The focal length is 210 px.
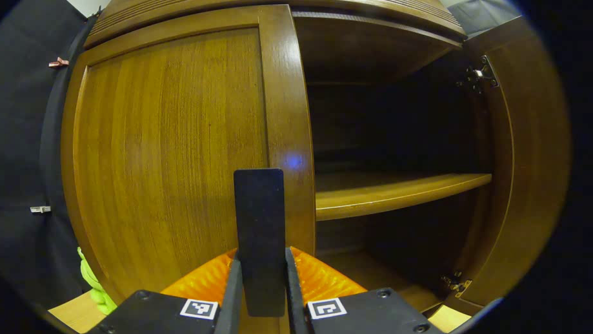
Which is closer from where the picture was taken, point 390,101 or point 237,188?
point 237,188

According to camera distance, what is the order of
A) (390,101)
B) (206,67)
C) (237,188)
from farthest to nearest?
(390,101) > (206,67) > (237,188)

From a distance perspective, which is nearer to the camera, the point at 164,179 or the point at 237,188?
the point at 237,188

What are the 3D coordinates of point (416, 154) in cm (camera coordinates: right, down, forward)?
(25.9, -2.5, 38.9)

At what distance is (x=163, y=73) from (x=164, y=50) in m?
0.033

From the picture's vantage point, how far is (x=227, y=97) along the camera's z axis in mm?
152

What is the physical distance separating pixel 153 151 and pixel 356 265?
57.1 cm

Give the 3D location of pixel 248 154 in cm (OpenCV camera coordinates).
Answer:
(-3.7, -1.1, 15.8)

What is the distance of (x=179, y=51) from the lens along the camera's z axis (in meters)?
0.141

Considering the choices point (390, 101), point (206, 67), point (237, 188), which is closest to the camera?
point (237, 188)

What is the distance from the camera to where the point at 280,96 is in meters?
0.157

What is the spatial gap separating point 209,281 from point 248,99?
0.151 m

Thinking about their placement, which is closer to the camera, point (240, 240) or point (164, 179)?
point (240, 240)

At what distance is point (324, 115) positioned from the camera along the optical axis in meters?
0.551

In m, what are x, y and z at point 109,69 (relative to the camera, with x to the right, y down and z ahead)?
(-0.196, -0.117, 0.127)

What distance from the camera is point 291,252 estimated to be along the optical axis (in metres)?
0.135

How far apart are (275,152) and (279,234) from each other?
71 mm

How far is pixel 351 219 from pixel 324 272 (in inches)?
20.92

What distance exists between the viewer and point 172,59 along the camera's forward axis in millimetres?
140

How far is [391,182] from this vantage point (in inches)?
11.28

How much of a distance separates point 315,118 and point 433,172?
0.344m

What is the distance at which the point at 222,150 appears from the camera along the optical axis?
0.155m

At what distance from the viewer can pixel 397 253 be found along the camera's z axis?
463 millimetres
